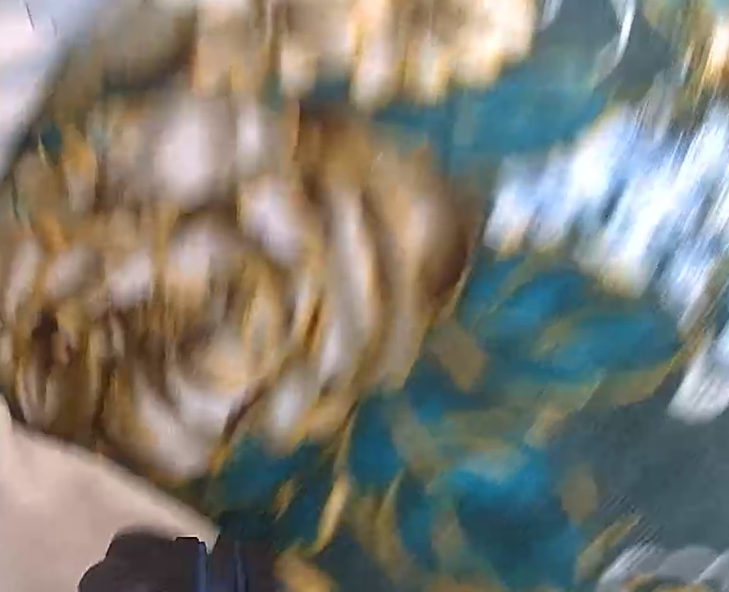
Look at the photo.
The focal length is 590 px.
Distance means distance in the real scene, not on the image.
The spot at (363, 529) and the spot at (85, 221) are 18.0 centimeters apart.
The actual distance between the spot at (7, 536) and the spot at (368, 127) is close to 23.7 centimeters.
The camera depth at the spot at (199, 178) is 23.0 centimeters.
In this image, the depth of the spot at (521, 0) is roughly 21.0 centimeters.
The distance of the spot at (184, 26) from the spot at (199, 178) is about 8.1 centimeters.
